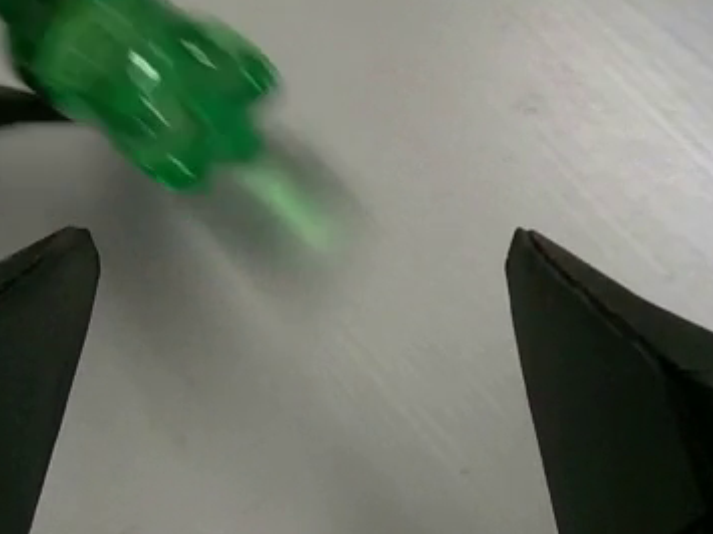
[request] Is the gripper pointing at the green bottle tightly enough, meaning within 50 millimeters? Answer in JSON.
[reply] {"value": false}
[request] remaining TCP advance to the green bottle? Use millimeters. Answer in JSON.
[reply] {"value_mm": 108}
